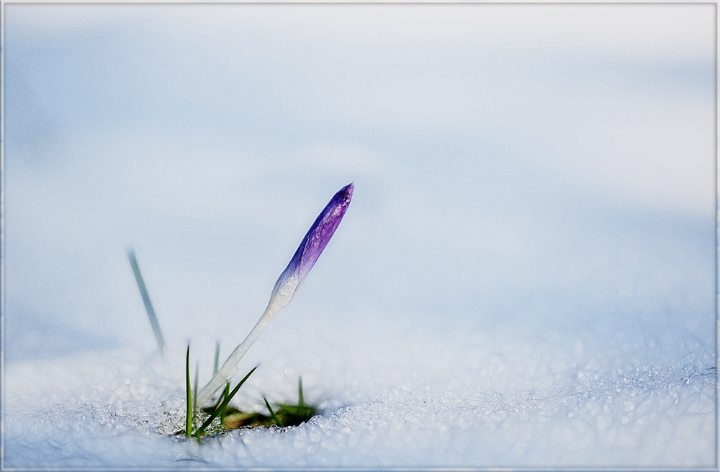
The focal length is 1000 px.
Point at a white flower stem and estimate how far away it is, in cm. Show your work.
Position in the image: (234, 359)
Edges: (199, 404), (272, 310)
Size in pixels = √((272 − 199)² + (404 − 310)²) = 119 px
Real size ≈ 3.7 cm
Depth = focal length × real size ÷ size in pixels = 1000 × 3.7 ÷ 119 = 31.1 cm
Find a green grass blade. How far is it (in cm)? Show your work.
Position in the image: (147, 301)
Edges: (129, 249), (163, 350)
Size in pixels = √((163 − 129)² + (350 − 249)²) = 107 px
Real size ≈ 3.7 cm
Depth = focal length × real size ÷ size in pixels = 1000 × 3.7 ÷ 107 = 34.6 cm
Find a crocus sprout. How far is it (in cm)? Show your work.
Position in the image: (285, 283)
Edges: (201, 404), (352, 186)
Size in pixels = √((352 − 201)² + (404 − 186)²) = 265 px
Real size ≈ 8.1 cm
Depth = focal length × real size ÷ size in pixels = 1000 × 8.1 ÷ 265 = 30.6 cm
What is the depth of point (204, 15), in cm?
37.3
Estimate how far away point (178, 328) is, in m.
0.376
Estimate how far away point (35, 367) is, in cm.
35.1
